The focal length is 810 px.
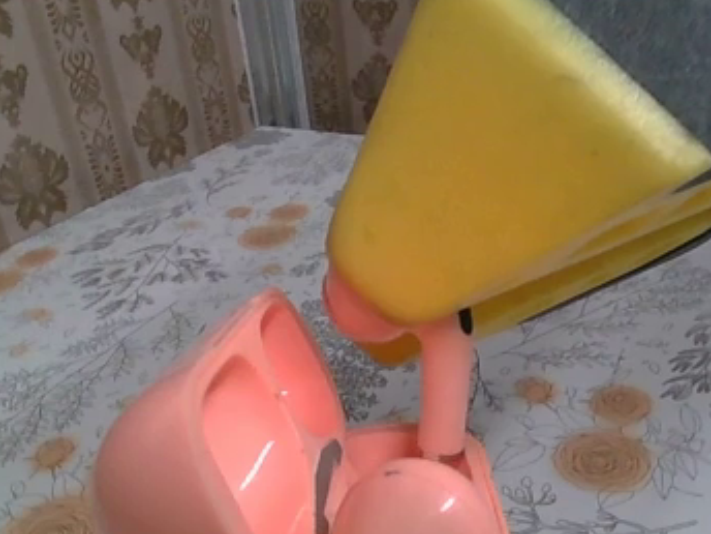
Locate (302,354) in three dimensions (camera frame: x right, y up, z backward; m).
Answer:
(-0.007, -0.012, -0.106)

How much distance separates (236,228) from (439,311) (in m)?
0.50

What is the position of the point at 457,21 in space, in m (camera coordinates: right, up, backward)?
(0.010, 0.024, -0.081)

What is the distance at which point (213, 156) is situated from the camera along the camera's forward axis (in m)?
0.73

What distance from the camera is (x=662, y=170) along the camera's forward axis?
76 mm

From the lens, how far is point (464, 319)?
0.10 m

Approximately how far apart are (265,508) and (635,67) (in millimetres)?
53

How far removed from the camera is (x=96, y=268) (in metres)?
0.54

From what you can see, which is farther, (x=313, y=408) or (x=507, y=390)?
(x=507, y=390)

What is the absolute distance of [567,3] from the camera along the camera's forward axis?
79 mm

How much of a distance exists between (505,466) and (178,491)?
11.18 inches

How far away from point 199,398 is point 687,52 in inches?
2.20

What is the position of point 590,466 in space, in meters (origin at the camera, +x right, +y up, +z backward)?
(0.095, -0.081, -0.316)

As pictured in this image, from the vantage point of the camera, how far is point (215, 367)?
7.2cm

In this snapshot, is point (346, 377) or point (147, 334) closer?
point (346, 377)

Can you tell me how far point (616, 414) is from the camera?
0.34 m

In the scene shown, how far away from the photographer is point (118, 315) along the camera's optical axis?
1.564ft

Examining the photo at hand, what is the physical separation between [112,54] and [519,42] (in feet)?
2.19

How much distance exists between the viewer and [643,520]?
0.937ft

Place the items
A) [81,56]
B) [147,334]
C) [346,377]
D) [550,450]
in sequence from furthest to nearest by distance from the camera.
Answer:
[81,56]
[147,334]
[346,377]
[550,450]

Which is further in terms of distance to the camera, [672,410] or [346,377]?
[346,377]

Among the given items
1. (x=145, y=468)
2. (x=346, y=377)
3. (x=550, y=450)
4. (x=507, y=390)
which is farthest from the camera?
(x=346, y=377)

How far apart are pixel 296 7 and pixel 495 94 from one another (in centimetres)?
77.0
